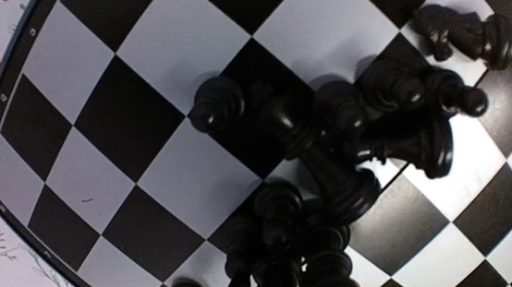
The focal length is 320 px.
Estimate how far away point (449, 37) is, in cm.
8.0
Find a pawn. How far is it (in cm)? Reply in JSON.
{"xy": [219, 104], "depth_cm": 7.3}
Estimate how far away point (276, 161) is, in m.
0.098
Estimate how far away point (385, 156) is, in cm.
8.6
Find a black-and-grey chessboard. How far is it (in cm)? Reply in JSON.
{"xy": [160, 1], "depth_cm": 8.7}
